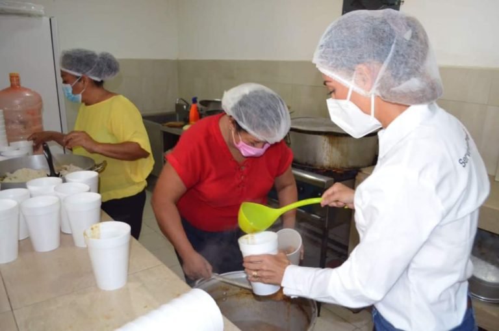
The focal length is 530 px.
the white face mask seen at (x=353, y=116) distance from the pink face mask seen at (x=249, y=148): 0.46 meters
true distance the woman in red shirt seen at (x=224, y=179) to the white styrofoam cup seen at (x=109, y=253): 0.58 meters
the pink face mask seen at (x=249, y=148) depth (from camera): 1.69 meters
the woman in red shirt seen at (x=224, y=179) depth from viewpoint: 1.75 meters
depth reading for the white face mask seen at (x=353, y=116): 1.32 meters
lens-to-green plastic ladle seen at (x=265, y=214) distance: 1.59 meters
